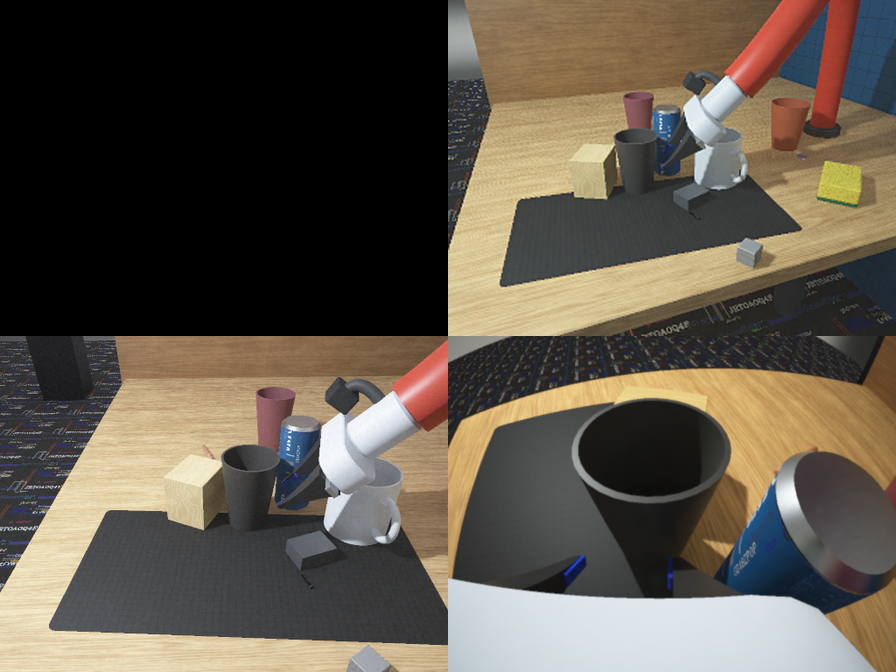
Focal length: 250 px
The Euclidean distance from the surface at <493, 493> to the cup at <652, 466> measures 18.2 cm.
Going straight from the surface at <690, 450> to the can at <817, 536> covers 10.9 cm.
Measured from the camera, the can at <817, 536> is 5.4 cm away.
